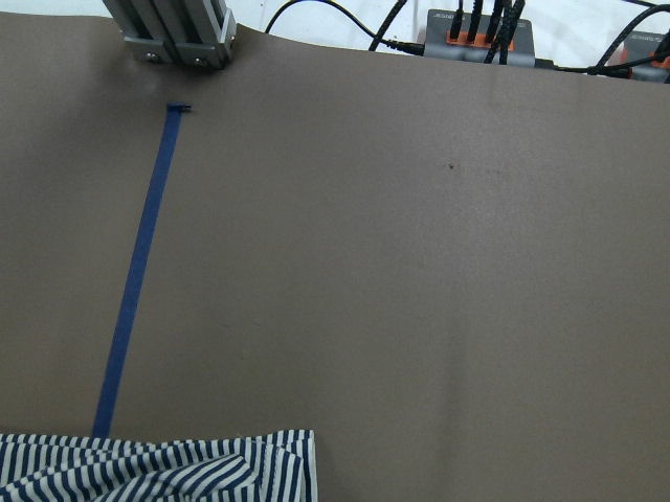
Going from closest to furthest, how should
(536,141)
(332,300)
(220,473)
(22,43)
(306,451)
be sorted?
1. (220,473)
2. (306,451)
3. (332,300)
4. (536,141)
5. (22,43)

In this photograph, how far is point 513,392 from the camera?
0.918 ft

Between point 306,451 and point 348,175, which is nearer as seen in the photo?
point 306,451

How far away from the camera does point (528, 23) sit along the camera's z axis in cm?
43.0

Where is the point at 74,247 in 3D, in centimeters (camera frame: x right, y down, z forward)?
(-16.4, -0.1, 30.3)

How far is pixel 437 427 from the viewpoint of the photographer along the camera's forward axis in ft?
0.91

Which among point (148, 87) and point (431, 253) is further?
point (148, 87)

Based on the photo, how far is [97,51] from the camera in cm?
33.6

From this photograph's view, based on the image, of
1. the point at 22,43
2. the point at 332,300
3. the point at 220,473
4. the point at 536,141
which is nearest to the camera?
the point at 220,473

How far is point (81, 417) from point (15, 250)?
0.372ft

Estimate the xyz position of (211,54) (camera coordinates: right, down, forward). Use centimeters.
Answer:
(-8.0, -12.6, 31.3)

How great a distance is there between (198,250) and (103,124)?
0.11 meters

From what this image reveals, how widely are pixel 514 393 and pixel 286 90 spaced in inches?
9.45

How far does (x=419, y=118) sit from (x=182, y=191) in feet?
0.53

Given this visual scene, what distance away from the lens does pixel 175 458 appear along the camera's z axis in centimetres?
26.3

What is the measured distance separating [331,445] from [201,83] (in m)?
0.25

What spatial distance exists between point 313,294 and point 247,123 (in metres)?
0.12

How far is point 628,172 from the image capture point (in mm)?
312

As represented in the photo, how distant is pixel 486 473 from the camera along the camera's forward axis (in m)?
0.27

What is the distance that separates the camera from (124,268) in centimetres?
30.0

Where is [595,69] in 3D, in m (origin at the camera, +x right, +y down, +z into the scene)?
(0.206, -0.144, 0.385)

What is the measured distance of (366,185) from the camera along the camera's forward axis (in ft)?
1.02

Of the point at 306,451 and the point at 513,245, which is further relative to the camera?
the point at 513,245
